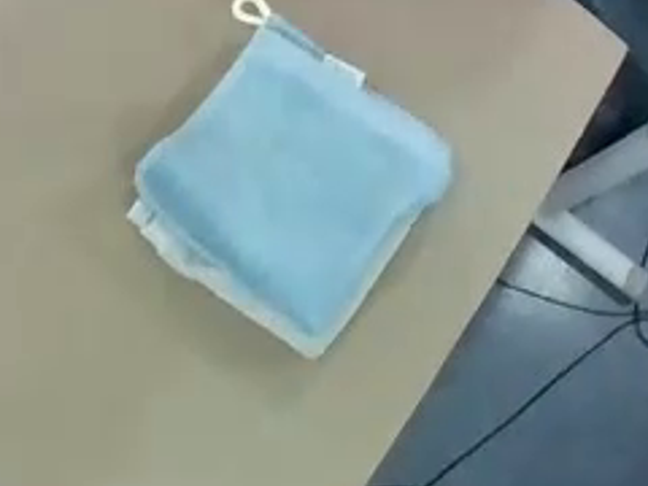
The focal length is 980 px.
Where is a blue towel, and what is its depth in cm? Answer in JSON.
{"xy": [282, 195], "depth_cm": 66.6}
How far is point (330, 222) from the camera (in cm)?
65.9
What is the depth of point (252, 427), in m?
0.693
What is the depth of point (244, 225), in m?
0.661
